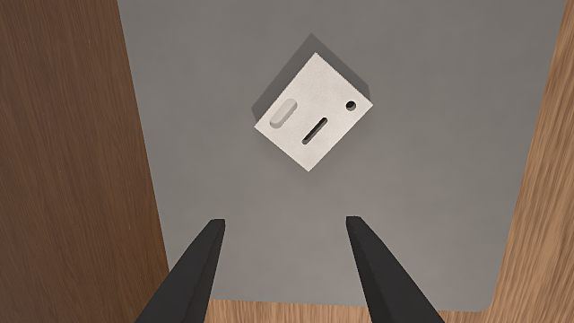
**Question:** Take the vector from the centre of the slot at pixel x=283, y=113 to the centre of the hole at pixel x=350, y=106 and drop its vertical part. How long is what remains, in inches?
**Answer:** 2.1 inches

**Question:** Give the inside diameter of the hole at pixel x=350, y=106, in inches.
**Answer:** 0.3 inches

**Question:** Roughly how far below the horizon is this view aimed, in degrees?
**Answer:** 69°

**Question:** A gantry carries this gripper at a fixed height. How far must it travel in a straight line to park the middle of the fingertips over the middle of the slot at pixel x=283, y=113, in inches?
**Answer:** 0.7 inches

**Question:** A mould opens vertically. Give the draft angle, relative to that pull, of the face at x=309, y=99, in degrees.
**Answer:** 90°

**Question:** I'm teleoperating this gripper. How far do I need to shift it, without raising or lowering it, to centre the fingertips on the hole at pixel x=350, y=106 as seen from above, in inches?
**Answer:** 1.5 inches

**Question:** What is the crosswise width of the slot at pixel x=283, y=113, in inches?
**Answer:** 0.4 inches

